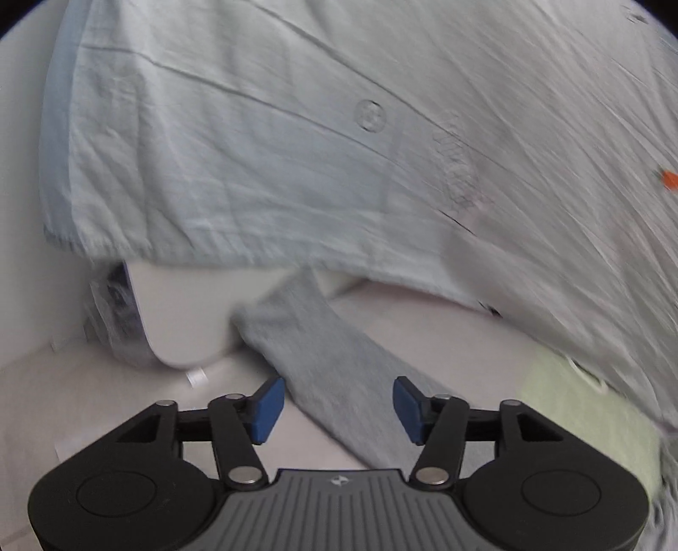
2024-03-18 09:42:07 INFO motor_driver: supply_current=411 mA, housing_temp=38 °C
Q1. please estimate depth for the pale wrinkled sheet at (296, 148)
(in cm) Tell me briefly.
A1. About 18.3 cm.

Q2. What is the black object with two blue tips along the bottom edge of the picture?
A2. It is a two-fingered gripper.

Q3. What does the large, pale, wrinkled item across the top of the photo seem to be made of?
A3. It seems to be made of thin, woven fabric.

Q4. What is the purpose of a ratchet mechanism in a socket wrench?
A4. It lets the handle swing back freely in one direction while turning the fastener in the other.

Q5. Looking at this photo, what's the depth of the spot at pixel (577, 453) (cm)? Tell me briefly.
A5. Around 5.4 cm.

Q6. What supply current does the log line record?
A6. 411 mA

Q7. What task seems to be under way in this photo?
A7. The task seems to be handling a piece of cloth, perhaps to fold or arrange it.

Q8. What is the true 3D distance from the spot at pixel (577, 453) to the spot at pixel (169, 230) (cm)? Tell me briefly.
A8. Looks like 18.2 cm.

